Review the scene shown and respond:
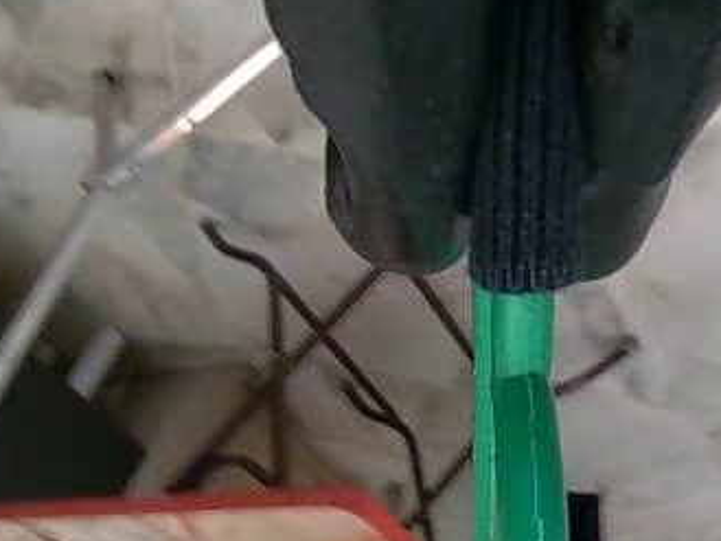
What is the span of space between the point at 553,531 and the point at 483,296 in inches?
0.95

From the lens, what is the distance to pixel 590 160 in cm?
7.1

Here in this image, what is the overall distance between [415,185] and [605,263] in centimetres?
2.3

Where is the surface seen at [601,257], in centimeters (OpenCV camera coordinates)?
(2.4, -0.1, 8.4)

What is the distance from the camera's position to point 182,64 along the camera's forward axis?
1293mm

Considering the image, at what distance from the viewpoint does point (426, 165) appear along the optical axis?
0.074 m

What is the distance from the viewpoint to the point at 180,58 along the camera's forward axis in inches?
50.57

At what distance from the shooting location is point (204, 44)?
125.3 cm

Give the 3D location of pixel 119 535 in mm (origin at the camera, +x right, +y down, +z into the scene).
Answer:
(-219, 244, 815)

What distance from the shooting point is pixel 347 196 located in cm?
9.2

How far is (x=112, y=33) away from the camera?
1299 millimetres

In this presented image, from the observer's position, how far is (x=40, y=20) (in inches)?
52.25

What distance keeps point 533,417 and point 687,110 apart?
3.2 centimetres

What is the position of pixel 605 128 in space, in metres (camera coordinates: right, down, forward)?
(0.019, -0.011, 0.067)

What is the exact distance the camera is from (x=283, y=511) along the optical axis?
0.682m

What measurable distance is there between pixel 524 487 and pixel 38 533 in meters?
0.889
